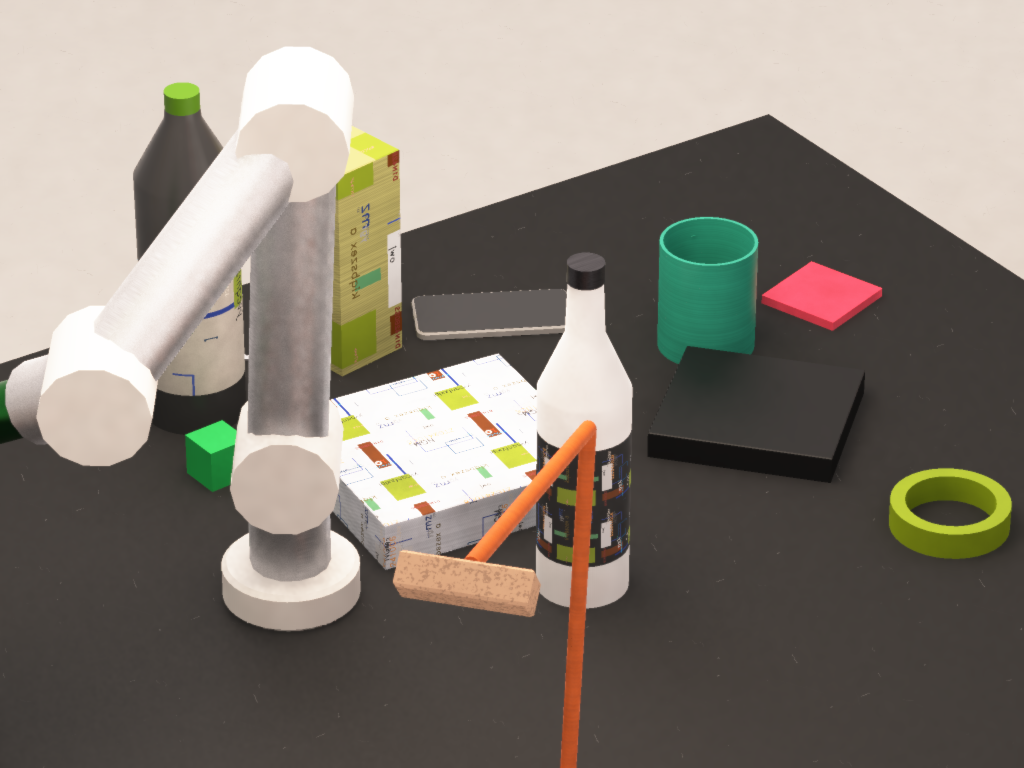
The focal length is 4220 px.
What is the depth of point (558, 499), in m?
3.360
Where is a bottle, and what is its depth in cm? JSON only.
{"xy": [562, 406], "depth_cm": 331.4}
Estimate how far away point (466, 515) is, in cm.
346.8
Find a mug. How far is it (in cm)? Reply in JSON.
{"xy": [707, 287], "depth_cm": 368.1}
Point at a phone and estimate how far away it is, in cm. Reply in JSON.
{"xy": [490, 314], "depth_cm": 378.9}
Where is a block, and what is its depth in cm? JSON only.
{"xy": [211, 455], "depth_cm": 353.5}
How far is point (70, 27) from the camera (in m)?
5.986
